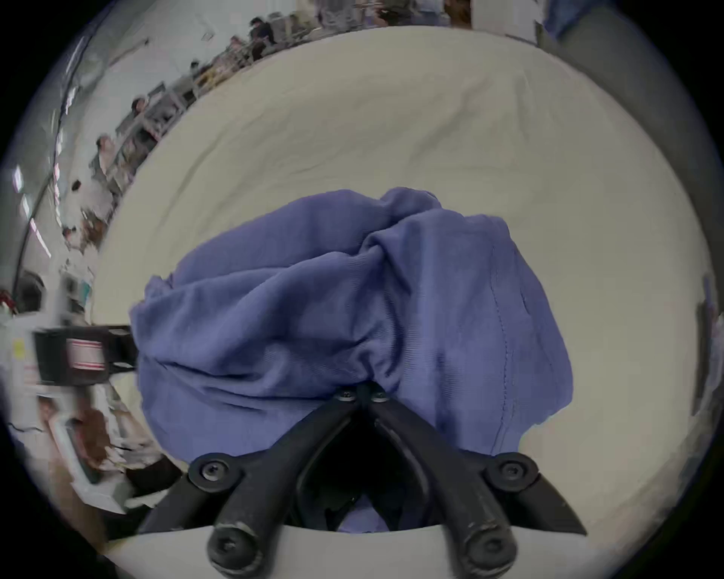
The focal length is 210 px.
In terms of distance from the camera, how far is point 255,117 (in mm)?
235
